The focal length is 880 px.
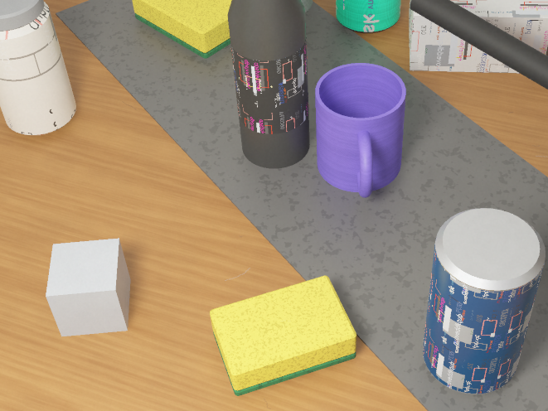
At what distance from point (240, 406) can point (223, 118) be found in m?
0.299

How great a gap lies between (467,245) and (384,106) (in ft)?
0.797

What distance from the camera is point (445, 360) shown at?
57.9 cm

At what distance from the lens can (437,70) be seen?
0.842 meters

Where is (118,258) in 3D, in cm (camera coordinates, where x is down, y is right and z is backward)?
(3.9, -11.2, -64.3)

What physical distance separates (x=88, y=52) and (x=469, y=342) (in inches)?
20.45

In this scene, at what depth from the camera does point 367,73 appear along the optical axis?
73.0 cm

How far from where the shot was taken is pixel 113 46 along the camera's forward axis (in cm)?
89.5

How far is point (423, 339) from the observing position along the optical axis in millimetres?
631

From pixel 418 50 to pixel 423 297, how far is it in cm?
27.5

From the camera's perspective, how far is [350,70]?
2.389ft

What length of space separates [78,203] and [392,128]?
270mm

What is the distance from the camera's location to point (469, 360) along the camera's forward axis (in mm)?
565

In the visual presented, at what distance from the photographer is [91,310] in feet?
2.076

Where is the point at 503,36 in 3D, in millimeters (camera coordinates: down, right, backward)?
(-134, 181, -691)

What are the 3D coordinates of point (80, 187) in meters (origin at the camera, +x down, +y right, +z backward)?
(-0.015, -0.166, -0.760)

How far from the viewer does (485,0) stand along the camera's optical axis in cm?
80.9
